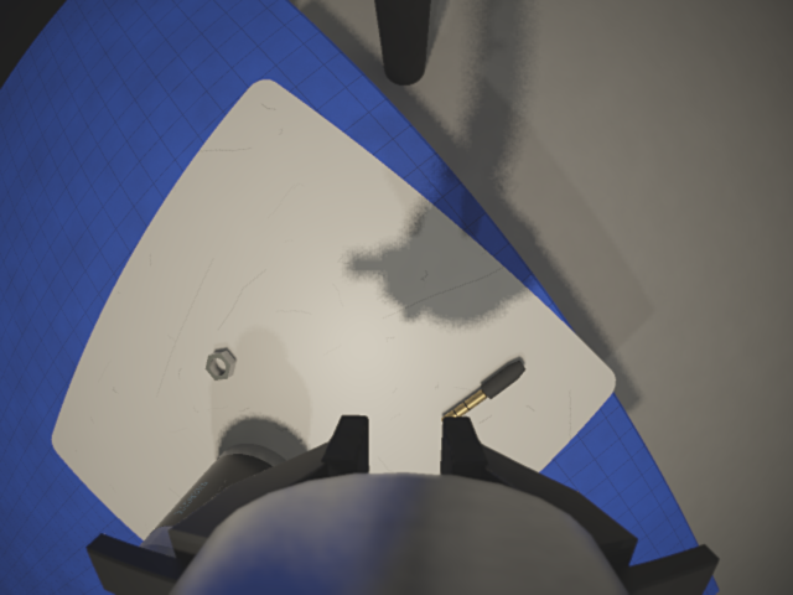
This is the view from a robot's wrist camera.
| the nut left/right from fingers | Left by 11.8 cm. |
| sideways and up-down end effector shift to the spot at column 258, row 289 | Left by 8.6 cm and up by 3.8 cm. |
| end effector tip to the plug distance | 11.7 cm. |
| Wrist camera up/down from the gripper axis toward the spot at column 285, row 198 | Up. |
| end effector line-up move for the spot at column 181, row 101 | Left by 14.5 cm and up by 16.2 cm. |
